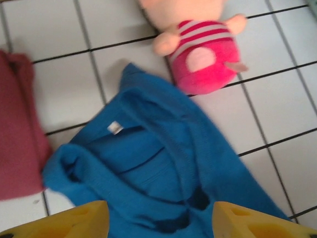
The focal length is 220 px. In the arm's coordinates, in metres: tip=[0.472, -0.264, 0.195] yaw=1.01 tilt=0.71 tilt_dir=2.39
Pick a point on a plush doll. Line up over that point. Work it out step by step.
Plush doll: pixel (202, 49)
Where the gripper would land: (136, 194)
Offset right in the picture ≈ 0.065 m
Offset up in the picture ≈ 0.158 m
Picture right, in the arm's axes = (cos(yaw), sin(yaw)) = (cos(1.01), sin(1.01)) = (0.532, 0.847)
Picture up, in the arm's axes = (-sin(yaw), cos(yaw)) = (-0.847, 0.532)
Move = offset right × picture right + offset up × picture up = 0.065 × (0.532, 0.847) + 0.158 × (-0.847, 0.532) = (-0.099, 0.139) m
Goal = tip + move = (0.472, -0.264) + (-0.099, 0.139) = (0.373, -0.125) m
Length of the move = √((-0.099)² + 0.139²) = 0.171 m
Already lined up (within 0.02 m)? 0.171 ≥ 0.02, so no
